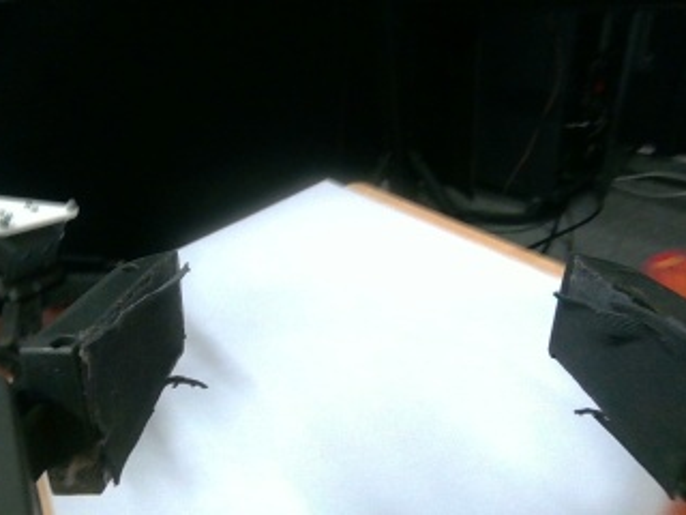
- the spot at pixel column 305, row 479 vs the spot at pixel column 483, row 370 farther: the spot at pixel column 483, row 370
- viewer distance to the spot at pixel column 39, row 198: 42.8 in
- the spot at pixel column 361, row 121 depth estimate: 66.3 in
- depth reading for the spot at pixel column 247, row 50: 50.8 in
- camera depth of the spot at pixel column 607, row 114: 65.2 in
